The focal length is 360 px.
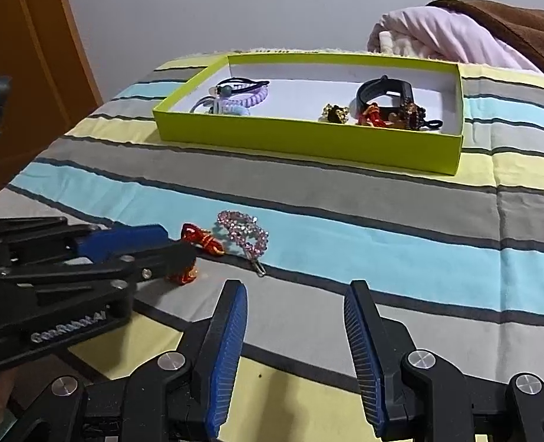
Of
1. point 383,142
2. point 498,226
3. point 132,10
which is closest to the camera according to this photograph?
point 498,226

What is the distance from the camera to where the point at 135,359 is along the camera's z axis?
7.21 inches

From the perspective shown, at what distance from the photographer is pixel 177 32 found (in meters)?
1.214

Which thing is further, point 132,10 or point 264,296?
point 132,10

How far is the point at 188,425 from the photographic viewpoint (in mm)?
68

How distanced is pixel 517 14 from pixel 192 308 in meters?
0.767

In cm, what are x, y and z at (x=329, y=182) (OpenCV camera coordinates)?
(4.2, -2.8, 26.2)

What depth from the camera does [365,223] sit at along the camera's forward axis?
22.7cm

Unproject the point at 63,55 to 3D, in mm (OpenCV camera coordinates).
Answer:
(-656, -498, 901)

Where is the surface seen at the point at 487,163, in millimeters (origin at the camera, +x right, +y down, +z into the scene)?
(168, -43, 246)

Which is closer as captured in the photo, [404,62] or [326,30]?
[404,62]

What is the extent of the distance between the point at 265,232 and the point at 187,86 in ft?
0.749

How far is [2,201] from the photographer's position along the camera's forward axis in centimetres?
33.4

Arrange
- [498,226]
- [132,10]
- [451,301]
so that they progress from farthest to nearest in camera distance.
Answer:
[132,10] → [498,226] → [451,301]

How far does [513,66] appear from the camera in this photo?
1.398 ft

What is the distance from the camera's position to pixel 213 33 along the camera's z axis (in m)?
1.230

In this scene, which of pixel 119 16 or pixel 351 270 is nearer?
pixel 351 270

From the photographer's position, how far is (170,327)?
7.72 inches

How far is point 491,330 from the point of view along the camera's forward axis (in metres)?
0.157

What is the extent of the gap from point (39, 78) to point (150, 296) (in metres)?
1.135

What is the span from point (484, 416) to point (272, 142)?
0.855 feet

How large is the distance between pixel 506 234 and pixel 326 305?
12.4cm

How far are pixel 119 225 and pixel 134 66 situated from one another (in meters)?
1.267
